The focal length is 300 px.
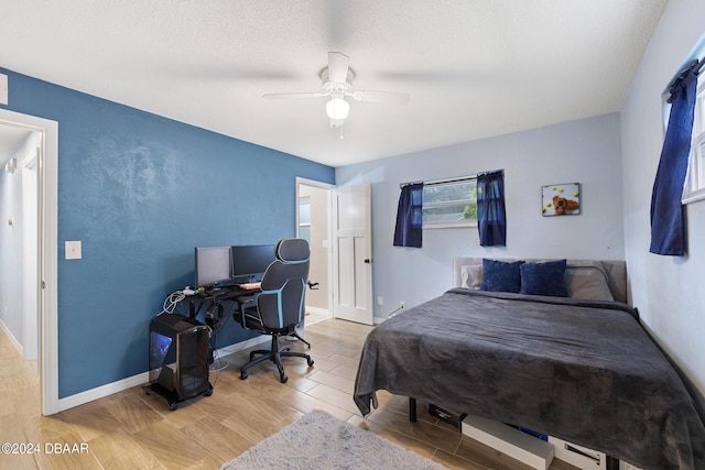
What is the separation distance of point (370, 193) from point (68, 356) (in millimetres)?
3501

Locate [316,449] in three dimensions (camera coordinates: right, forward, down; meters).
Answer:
(-0.21, 1.76, 1.25)

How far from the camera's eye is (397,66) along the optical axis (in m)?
2.04

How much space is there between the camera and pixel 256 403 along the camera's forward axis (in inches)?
90.4

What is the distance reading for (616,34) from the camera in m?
1.74

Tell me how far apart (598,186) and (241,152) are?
375 centimetres

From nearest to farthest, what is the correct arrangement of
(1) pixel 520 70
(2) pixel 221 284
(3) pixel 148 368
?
(1) pixel 520 70
(3) pixel 148 368
(2) pixel 221 284

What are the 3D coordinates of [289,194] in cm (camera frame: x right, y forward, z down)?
(-84, 403, -54)

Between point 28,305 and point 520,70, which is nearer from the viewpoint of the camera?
point 520,70

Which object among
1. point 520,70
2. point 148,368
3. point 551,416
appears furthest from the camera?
point 148,368

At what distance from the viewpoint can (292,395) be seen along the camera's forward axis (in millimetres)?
2406

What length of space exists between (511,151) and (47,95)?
4158 millimetres

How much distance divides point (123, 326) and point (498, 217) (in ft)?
12.4

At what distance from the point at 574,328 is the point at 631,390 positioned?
2.27 ft

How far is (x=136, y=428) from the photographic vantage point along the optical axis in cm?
198

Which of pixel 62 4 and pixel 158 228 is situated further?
pixel 158 228

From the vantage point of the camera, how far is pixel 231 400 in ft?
7.70

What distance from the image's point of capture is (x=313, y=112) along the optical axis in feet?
9.10

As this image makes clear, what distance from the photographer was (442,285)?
3801 millimetres

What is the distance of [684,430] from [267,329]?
8.52ft

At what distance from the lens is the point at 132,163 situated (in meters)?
2.59

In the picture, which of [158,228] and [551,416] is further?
[158,228]

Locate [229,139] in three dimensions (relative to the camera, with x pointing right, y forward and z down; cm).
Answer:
(-137, 338, -107)
